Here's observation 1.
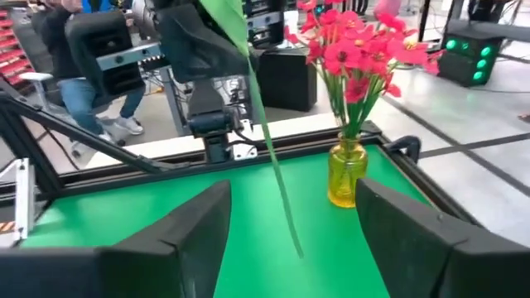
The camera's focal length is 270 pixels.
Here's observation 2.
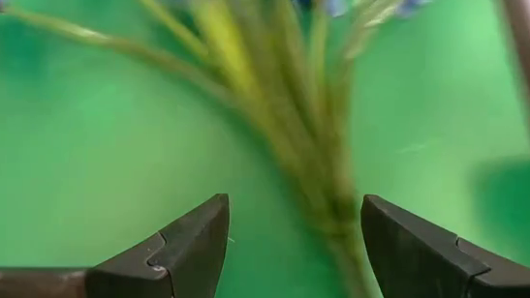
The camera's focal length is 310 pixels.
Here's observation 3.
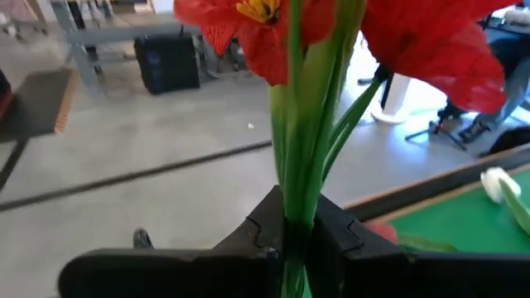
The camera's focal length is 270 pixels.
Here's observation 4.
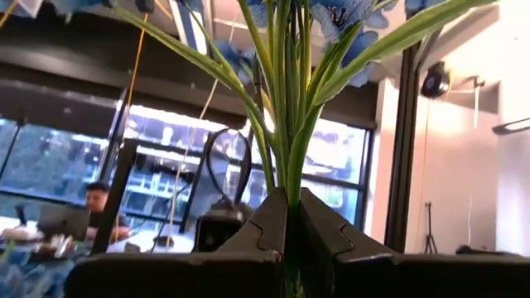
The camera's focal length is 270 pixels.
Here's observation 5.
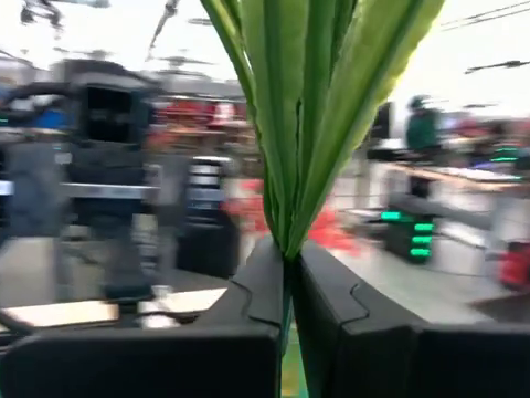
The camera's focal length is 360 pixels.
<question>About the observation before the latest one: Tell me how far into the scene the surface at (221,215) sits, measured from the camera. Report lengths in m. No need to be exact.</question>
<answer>Around 0.3 m.</answer>
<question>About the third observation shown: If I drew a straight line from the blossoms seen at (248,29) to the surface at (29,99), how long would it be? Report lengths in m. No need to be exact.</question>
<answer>Around 3.2 m.</answer>
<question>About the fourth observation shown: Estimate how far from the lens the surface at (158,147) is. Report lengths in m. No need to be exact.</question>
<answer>Around 3.0 m.</answer>
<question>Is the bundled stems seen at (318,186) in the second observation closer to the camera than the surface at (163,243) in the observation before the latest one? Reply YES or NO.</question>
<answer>YES.</answer>
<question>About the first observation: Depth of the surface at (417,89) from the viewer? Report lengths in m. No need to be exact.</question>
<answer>Around 2.9 m.</answer>
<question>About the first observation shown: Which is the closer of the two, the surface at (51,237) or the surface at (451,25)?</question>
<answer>The surface at (51,237).</answer>
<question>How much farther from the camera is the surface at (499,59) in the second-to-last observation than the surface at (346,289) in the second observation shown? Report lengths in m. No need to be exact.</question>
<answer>2.6 m.</answer>
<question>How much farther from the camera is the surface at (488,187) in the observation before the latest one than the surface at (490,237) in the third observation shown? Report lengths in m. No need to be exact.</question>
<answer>2.6 m.</answer>
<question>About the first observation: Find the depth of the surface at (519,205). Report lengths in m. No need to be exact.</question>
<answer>Around 1.5 m.</answer>
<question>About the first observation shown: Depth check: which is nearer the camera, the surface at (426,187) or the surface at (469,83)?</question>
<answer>The surface at (426,187).</answer>
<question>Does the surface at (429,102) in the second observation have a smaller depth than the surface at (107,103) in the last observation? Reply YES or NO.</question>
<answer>YES.</answer>
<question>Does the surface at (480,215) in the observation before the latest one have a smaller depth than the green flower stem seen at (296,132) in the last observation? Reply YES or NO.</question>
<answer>NO.</answer>
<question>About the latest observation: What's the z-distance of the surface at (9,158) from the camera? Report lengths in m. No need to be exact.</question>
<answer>Around 0.2 m.</answer>
